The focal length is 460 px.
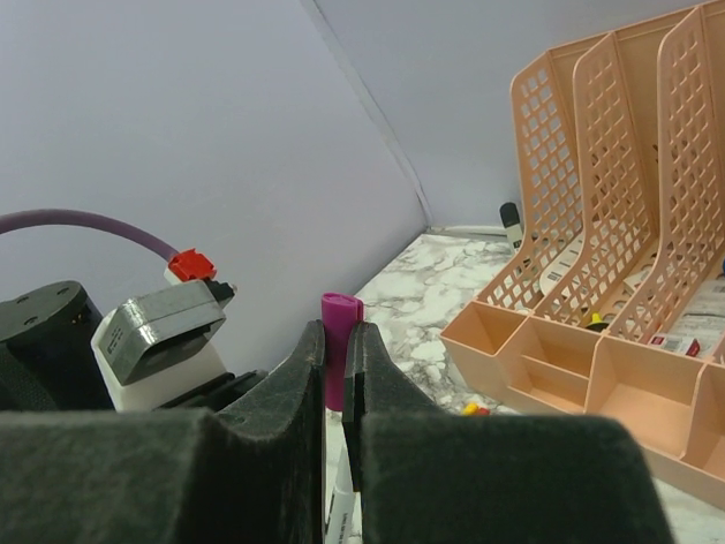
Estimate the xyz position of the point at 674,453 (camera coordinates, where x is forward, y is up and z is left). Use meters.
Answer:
(0.355, -0.144, -0.248)

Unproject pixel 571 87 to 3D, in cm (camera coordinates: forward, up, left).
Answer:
(54.6, 22.5, -25.4)

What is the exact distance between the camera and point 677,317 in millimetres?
466

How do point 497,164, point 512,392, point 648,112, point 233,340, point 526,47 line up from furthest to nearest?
point 233,340, point 497,164, point 526,47, point 648,112, point 512,392

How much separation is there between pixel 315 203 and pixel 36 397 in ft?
2.118

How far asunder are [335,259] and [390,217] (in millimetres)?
149

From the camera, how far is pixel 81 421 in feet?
0.112

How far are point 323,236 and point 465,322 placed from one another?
400 millimetres

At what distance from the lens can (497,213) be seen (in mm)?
806

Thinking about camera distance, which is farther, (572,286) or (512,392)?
(572,286)

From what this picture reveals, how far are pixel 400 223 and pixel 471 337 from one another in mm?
452

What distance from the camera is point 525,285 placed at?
0.582 metres

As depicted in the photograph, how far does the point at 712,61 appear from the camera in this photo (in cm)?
42.5

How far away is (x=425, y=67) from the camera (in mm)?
710

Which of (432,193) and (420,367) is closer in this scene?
(420,367)

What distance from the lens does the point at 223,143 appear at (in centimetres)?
73.6

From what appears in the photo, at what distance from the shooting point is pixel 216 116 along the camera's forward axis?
725mm
